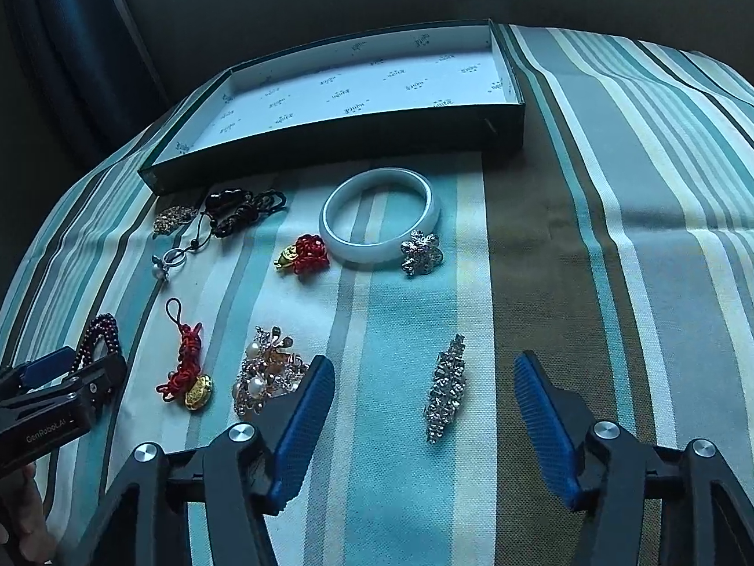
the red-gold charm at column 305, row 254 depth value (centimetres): 18.0
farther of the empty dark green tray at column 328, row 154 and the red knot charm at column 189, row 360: empty dark green tray
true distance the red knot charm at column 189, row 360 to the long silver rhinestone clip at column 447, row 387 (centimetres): 13.4
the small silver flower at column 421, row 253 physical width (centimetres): 2.0
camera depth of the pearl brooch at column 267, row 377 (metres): 0.131
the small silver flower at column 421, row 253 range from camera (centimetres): 17.1
